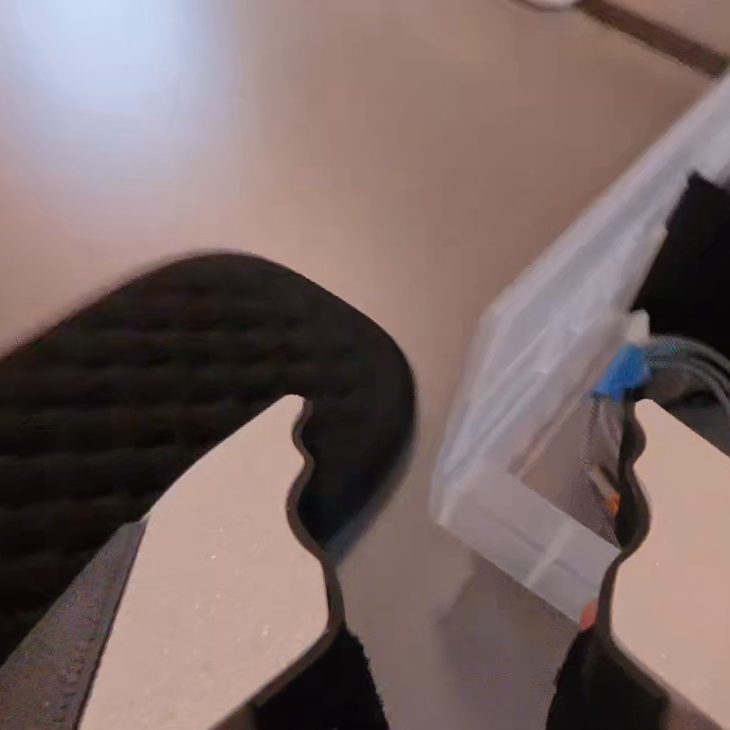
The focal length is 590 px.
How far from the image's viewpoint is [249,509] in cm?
9.4

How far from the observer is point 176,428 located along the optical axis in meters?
0.204

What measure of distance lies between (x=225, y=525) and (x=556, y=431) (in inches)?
6.67

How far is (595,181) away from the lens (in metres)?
0.336

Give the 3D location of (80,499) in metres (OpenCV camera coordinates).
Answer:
(-0.082, 0.042, 0.188)

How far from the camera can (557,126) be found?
1.203 ft

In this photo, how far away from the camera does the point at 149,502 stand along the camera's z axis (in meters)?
0.187

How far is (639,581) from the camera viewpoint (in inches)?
2.82

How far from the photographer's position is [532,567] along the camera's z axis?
0.520 ft

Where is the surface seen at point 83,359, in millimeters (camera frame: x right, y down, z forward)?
(-92, 1, 220)

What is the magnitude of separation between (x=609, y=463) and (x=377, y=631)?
102mm

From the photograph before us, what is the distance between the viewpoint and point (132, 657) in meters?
0.072

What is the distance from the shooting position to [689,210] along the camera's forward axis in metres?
0.216

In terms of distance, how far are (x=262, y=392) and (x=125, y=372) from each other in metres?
0.045

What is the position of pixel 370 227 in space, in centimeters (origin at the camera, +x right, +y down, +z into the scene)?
(0.5, -6.4, 30.0)
